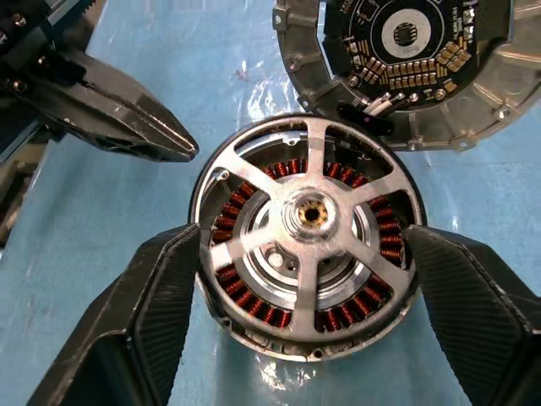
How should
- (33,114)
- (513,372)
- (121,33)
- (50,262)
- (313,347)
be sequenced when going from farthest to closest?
(121,33) > (50,262) > (33,114) > (313,347) > (513,372)

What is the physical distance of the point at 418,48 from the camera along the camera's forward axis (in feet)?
0.377

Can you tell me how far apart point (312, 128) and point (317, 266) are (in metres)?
0.054

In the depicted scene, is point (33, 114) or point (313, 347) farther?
point (33, 114)

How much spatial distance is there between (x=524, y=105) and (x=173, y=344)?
127 millimetres

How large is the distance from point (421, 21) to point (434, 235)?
0.239 ft

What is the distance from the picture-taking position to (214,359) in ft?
0.456

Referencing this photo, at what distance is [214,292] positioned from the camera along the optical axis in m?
0.117

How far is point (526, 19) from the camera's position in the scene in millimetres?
95

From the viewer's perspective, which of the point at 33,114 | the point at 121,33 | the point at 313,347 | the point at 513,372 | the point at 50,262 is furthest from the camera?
the point at 121,33

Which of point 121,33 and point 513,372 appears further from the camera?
point 121,33

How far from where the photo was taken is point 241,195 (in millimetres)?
120

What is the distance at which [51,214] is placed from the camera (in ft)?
0.605

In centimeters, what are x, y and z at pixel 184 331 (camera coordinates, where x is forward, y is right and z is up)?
(8.2, -2.0, -3.2)

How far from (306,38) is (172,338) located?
0.367 ft

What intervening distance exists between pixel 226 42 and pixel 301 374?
0.214 meters

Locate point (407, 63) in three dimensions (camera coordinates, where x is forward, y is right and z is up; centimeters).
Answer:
(11.9, 5.1, 5.1)

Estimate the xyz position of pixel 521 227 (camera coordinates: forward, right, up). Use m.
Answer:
(0.154, 0.119, -0.011)

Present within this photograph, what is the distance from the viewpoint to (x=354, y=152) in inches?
5.25

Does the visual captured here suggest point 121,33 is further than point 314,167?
Yes

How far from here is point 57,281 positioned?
16.5cm

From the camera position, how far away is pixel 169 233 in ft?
0.292

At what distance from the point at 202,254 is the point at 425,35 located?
4.16 inches
